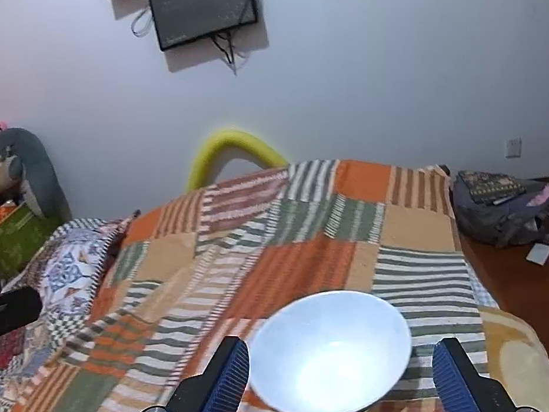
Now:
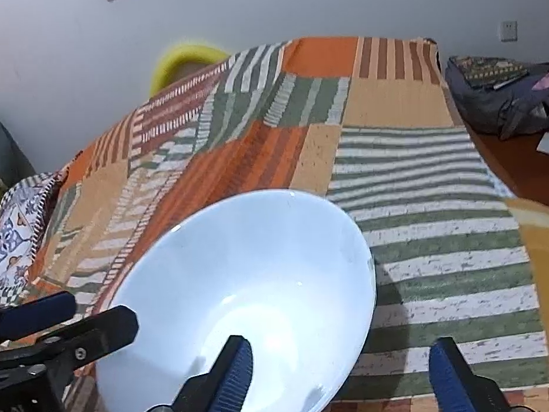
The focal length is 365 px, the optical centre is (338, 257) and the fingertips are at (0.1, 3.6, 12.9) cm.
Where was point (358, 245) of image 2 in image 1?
[402, 329]
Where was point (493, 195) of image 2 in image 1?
[472, 303]
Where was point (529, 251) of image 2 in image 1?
[486, 334]
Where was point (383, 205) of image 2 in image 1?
[407, 304]
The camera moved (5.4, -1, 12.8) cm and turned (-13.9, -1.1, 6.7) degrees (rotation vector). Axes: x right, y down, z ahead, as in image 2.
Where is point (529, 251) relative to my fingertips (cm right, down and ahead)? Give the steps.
Match in image 1: (486, 334)
Lens distortion: too large to triangulate
Estimated depth ≈ 19.8 cm
Right of the camera ≈ 11.5 cm
Down from the camera ≈ -0.4 cm
Offset = (right, down, depth) - fingertips = (11.5, -0.4, 19.8) - (0.1, 3.6, 12.9) = (11.4, -4.0, 6.9) cm
Is that point where the fingertips would close? no
